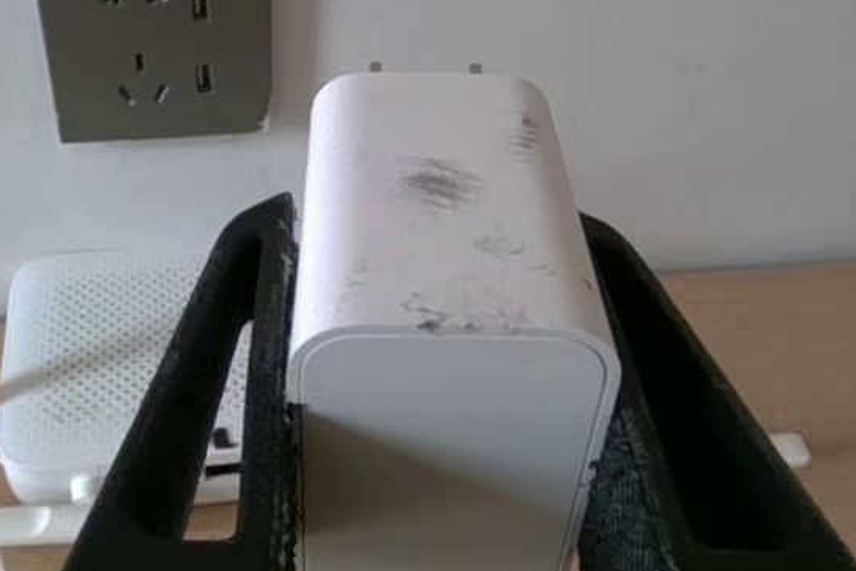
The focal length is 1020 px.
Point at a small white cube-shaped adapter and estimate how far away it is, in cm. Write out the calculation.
Position in the image: (454, 358)
Opposite edges: (288, 374), (618, 380)
Apparent size = √((618 − 288)² + (380 − 374)²) = 330 px
Actual size ≈ 3.0 cm
Depth = focal length × actual size ÷ apparent size = 1020 × 3.0 ÷ 330 = 9.3 cm
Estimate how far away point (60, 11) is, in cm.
37.0
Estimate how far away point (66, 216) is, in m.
0.441
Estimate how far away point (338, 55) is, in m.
0.404
